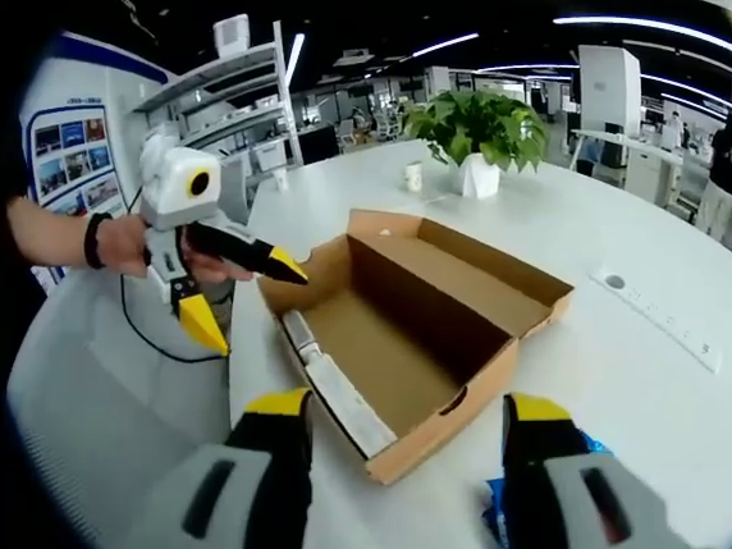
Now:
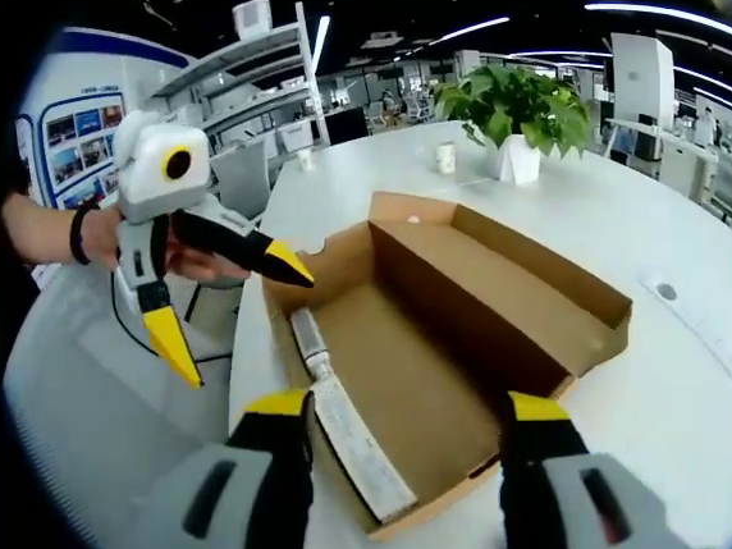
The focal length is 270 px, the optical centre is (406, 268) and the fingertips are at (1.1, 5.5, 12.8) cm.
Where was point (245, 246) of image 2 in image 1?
[251, 252]
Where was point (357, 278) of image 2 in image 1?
[338, 283]
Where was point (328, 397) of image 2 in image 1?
[321, 372]
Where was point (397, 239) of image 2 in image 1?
[373, 248]
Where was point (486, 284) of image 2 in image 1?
[448, 281]
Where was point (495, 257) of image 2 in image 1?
[456, 261]
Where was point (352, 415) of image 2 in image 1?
[343, 382]
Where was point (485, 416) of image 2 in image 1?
[455, 388]
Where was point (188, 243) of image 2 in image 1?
[199, 250]
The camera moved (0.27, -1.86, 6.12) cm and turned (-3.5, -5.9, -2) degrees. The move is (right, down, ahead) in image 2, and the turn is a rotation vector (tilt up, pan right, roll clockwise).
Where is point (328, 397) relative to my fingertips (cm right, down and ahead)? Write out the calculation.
In image 1: (321, 372)
Lens distortion: too large to triangulate
Estimated depth ≈ 17.8 cm
Right of the camera ≈ -5.8 cm
Down from the camera ≈ 9.6 cm
From the fingertips = (right, down, depth) − fingertips = (-5.8, 9.6, 17.8) − (1.1, 5.5, 12.8) = (-6.9, 4.1, 5.0) cm
Between the fingers? no
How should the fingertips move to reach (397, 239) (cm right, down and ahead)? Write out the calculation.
In image 1: (373, 248)
Lens distortion: small
Without the rotation = (373, 248) rotated by (3.5, 5.9, 2) degrees = (402, 231)
Parallax in y = 231 − 239 = -8 px, too small to triangulate
Estimated depth ≈ 29.2 cm
Right of the camera = (x − centre x) × depth ÷ focal length = (397 − 406) × 29.2 ÷ 270 = -1.0 cm
Down from the camera = (y − centre y) × depth ÷ focal length = (239 − 268) × 29.2 ÷ 270 = -3.1 cm
From the fingertips = (right, down, depth) − fingertips = (-1.0, -3.1, 29.2) − (1.1, 5.5, 12.8) = (-2.1, -8.6, 16.4) cm
Between the fingers? no
